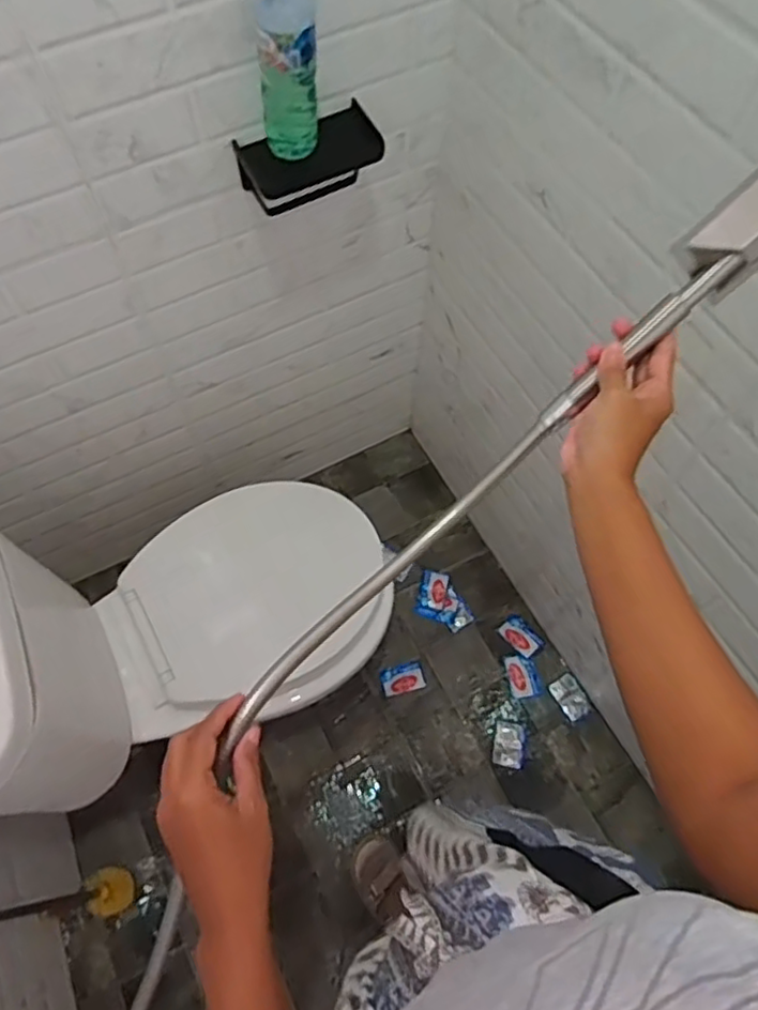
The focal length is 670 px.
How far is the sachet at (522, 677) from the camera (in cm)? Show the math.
Edge pixels: (516, 655), (529, 698)
Real span ≈ 9.6 cm
Span in the image = √((529 - 516)² + (698 - 655)²) = 45 px
Depth = focal length · real span / span in the image = 670 · 9.6 / 45 = 142.9 cm
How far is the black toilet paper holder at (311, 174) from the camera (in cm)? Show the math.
Edge pixels: (241, 185), (382, 136)
Real span ≈ 19.5 cm
Span in the image = √((382 - 241)² + (185 - 136)²) = 149 px
Depth = focal length · real span / span in the image = 670 · 19.5 / 149 = 87.7 cm
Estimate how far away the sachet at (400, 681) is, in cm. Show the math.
Edge pixels: (381, 685), (423, 673)
Real span ≈ 9.5 cm
Span in the image = √((423 - 381)² + (685 - 673)²) = 44 px
Depth = focal length · real span / span in the image = 670 · 9.5 / 44 = 144.7 cm
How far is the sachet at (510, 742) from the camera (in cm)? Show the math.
Edge pixels: (508, 721), (508, 769)
Real span ≈ 9.9 cm
Span in the image = 769 - 721 = 48 px
Depth = focal length · real span / span in the image = 670 · 9.9 / 48 = 138.2 cm
